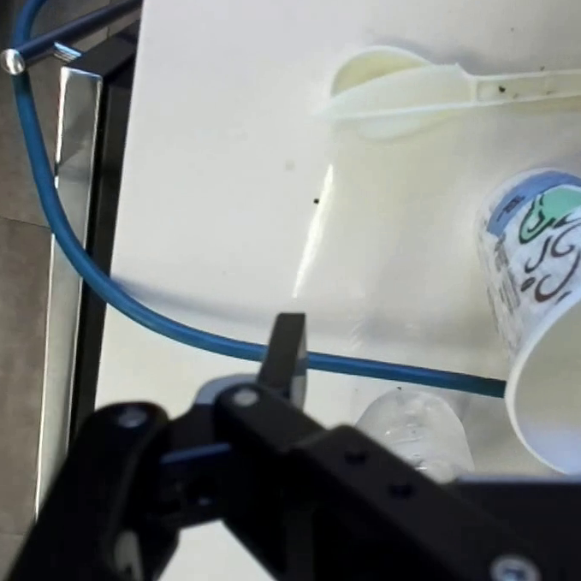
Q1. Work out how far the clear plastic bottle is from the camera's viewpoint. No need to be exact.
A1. Approx. 326 millimeters

